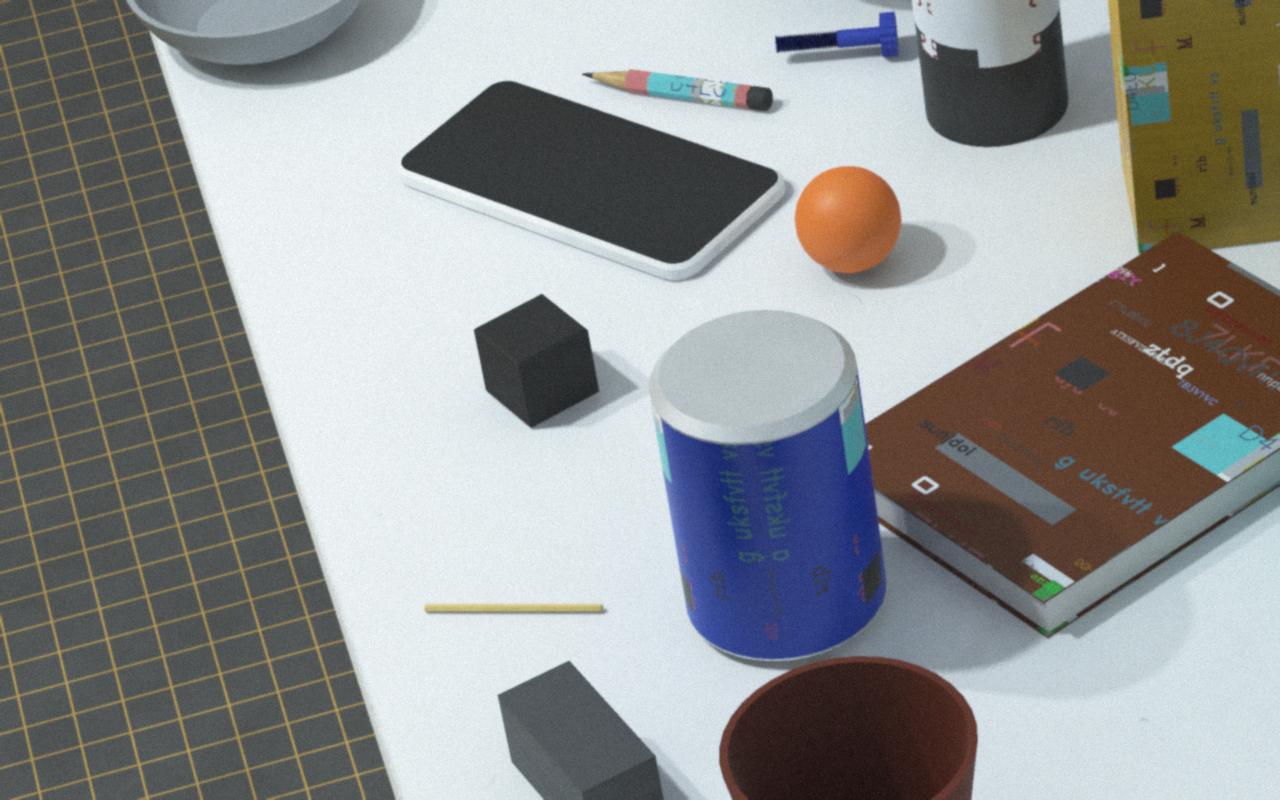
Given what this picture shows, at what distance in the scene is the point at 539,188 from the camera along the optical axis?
6.051ft

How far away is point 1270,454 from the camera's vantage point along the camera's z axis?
163.2cm

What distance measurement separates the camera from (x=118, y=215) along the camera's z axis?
10.821 ft

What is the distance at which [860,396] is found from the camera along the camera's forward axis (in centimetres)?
156.9

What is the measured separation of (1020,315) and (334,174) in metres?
0.319

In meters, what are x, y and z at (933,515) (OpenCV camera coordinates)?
(0.108, 0.042, 1.631)

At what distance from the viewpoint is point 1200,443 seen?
1642 millimetres

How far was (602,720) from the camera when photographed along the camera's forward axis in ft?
5.072

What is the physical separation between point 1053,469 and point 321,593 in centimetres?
133.6

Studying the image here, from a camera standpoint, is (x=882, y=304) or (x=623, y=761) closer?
(x=623, y=761)

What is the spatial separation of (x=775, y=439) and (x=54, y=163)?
74.81 inches

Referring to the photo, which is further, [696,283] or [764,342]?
[696,283]

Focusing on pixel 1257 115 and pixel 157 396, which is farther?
pixel 157 396

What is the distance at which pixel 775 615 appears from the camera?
158.7 cm

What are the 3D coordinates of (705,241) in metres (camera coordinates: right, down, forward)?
(0.027, -0.064, 1.799)

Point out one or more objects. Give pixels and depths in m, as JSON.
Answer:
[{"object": "block", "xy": [575, 741], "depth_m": 1.540}, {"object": "book", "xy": [1092, 436], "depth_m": 1.654}]

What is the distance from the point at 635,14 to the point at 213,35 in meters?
0.185

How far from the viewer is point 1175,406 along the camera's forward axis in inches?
65.40
